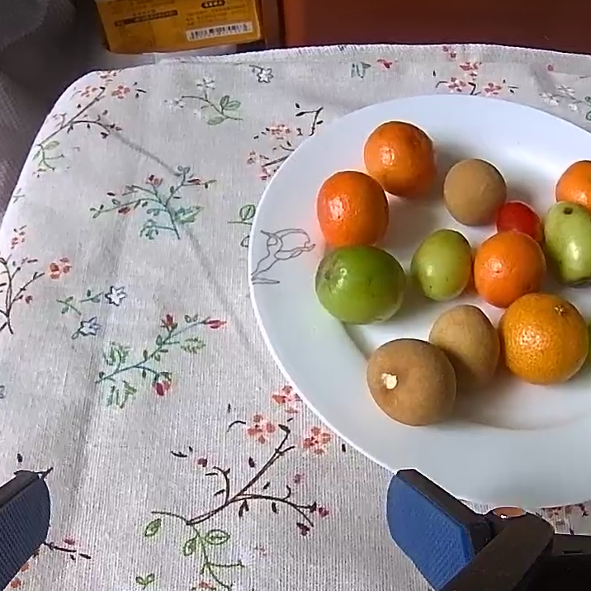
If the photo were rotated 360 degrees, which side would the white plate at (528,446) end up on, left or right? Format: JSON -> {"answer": "right"}
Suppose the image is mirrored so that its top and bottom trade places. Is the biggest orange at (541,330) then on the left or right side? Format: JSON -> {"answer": "right"}
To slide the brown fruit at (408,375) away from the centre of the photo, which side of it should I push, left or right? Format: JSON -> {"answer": "left"}
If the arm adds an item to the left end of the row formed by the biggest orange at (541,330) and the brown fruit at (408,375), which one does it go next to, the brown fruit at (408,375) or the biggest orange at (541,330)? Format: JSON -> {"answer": "the brown fruit"}
